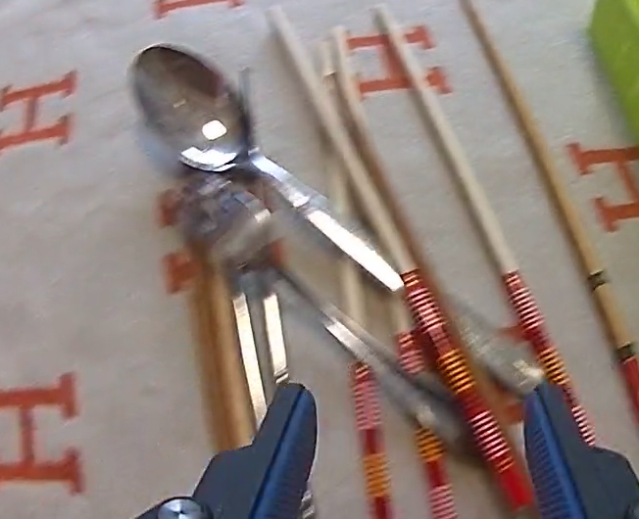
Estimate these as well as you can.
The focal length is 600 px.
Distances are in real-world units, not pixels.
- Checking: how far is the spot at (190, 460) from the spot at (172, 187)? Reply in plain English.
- The distance from the spot at (190, 460) to the spot at (172, 187) is 0.109 meters.
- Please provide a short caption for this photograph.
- Spoons and banded sticks before a gripper
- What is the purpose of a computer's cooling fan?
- To remove heat from its components
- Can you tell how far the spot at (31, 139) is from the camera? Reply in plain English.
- The range from the camera to the spot at (31, 139) is 0.257 meters.
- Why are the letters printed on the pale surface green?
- The letters printed on the pale surface are not green; they are a reddish-orange colour.
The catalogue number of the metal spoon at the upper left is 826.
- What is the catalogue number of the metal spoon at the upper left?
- It is 826.
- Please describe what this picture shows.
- Metal spoons and several slender sticks, some with red and yellow banded ends, lie on a pale surface printed with reddish letters, with dark gripper fingers at the lower edge.
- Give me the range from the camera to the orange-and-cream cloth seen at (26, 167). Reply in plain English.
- The distance from the camera to the orange-and-cream cloth seen at (26, 167) is 0.251 meters.
